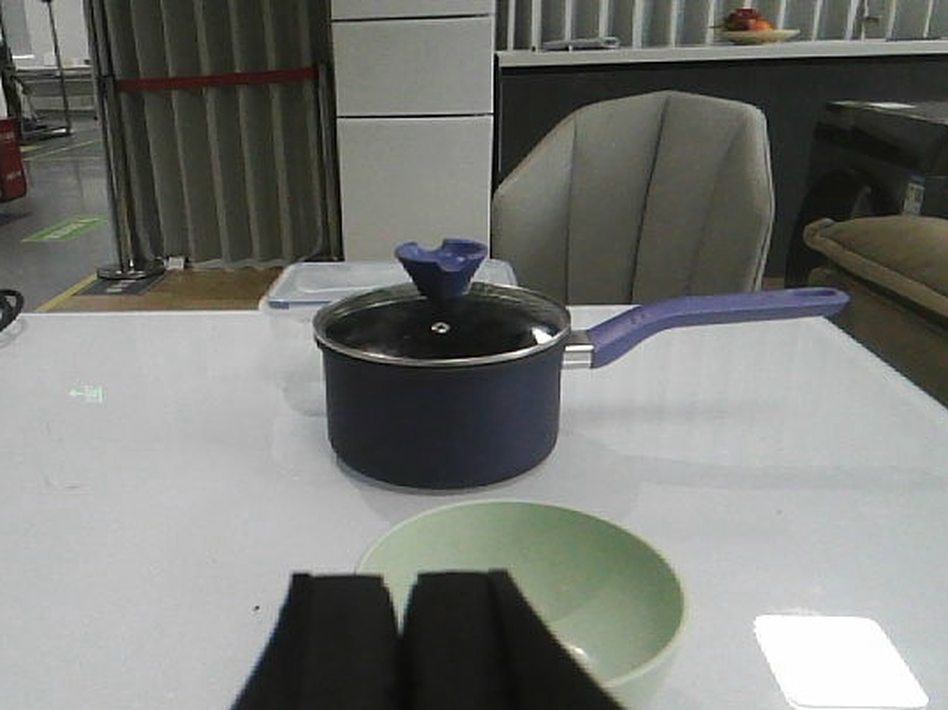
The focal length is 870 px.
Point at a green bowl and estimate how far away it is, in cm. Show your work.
Pixel: (566, 591)
Endpoints: (391, 531), (680, 628)
Size in the image = sqrt((680 - 391)**2 + (628 - 531)**2) = 305 px
Actual size ~ 13.2 cm
Depth = focal length * actual size / size in the image = 870 * 13.2 / 305 = 37.7 cm
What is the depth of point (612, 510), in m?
0.53
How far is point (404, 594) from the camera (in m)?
0.40
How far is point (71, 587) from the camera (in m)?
0.47
